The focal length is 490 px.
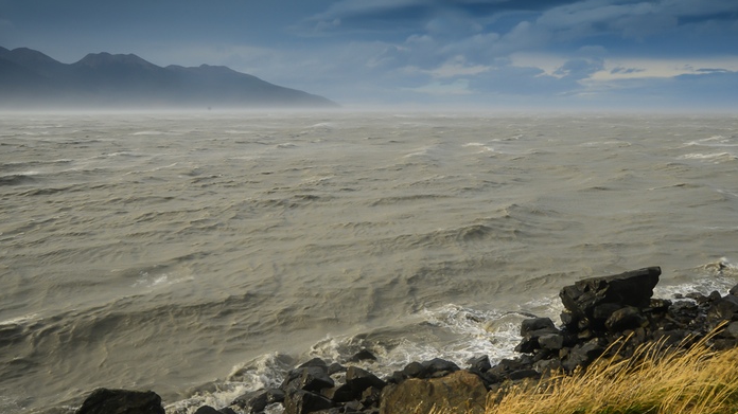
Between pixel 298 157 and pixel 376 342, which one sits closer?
pixel 376 342

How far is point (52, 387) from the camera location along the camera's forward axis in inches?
448

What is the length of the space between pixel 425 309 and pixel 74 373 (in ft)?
28.7

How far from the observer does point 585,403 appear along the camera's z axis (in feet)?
16.0

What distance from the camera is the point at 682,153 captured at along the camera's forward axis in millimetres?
49077

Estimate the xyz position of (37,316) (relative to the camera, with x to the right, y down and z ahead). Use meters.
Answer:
(-9.06, 3.01, 14.38)

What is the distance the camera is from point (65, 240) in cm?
2088

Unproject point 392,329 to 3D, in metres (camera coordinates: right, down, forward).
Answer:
(0.67, 3.30, 13.17)

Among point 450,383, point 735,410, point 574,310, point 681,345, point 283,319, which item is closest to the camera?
point 735,410

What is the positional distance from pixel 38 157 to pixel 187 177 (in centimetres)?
1853

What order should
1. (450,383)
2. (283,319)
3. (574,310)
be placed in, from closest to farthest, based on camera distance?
(450,383)
(574,310)
(283,319)

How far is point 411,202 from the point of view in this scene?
26611 mm

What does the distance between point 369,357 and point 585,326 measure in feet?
17.3

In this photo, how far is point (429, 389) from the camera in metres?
6.95

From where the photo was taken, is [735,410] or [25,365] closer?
[735,410]

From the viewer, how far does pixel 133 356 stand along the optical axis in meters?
12.6

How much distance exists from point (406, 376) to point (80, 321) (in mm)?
9454

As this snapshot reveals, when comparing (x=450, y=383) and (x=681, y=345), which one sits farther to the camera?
(x=681, y=345)

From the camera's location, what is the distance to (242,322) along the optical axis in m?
14.0

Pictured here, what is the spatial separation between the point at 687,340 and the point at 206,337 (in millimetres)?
11492

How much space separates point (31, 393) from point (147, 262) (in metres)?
7.52

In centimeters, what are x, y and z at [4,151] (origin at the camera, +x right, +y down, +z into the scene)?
(-3334, -509, 4830)

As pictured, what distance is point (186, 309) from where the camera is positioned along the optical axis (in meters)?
14.6
